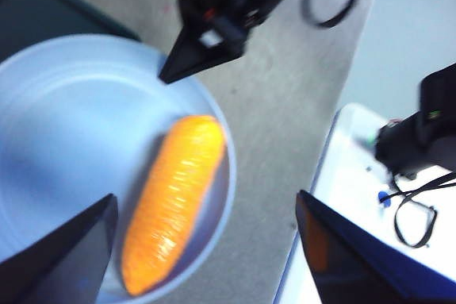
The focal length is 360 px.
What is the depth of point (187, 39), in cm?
28.9
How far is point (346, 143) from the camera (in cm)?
45.2
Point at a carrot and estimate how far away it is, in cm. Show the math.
Pixel: (187, 162)
Edges: (142, 193), (196, 215)
Size in pixels = sqrt((196 - 142)^2 + (215 - 193)^2) = 58 px
Real size ≈ 4.8 cm
Depth = focal length * real size / size in pixels = 360 * 4.8 / 58 = 29.8 cm
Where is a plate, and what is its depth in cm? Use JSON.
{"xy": [62, 128], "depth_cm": 29.5}
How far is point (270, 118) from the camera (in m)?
0.435
